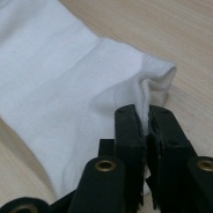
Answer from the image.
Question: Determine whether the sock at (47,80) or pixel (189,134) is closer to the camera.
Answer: Pixel (189,134) is nearer.

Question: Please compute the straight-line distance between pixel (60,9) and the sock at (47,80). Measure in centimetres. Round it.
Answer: Looks like 6 centimetres.

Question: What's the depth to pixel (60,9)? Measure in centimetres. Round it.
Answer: Its depth is about 19 centimetres.

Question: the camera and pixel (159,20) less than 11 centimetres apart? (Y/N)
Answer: N

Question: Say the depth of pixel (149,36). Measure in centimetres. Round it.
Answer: I'd say 19 centimetres.

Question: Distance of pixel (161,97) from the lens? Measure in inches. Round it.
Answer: It's 6 inches away.

